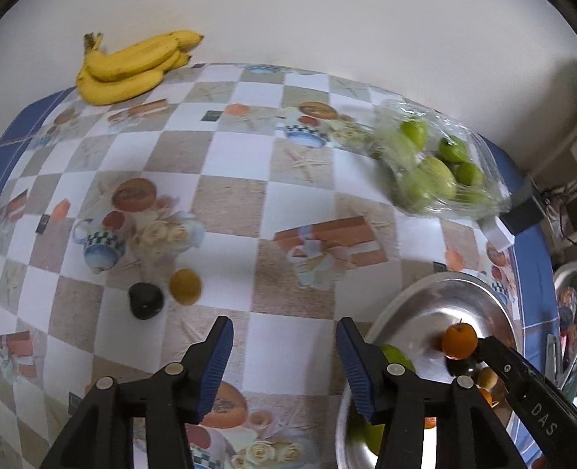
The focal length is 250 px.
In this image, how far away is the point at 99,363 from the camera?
13.6 cm

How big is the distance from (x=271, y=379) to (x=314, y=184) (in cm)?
17.7

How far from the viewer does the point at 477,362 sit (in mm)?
166

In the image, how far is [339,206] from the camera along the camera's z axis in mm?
229

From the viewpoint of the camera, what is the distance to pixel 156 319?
163mm

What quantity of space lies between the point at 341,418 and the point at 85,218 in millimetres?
284

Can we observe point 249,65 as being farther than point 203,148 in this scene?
Yes

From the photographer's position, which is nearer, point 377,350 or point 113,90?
point 377,350

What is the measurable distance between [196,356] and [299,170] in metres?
0.20

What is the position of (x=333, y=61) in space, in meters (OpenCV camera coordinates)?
(0.075, -0.286, 0.328)

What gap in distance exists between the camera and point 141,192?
207 mm

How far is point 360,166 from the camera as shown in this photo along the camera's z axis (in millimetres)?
256

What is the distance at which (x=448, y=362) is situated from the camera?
17.6cm

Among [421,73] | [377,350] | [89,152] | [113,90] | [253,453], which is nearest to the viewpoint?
[377,350]

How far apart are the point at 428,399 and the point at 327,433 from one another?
130 mm

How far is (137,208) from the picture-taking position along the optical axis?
0.20m

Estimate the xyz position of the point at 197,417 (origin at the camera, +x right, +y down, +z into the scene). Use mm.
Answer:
(-28, 55, 55)
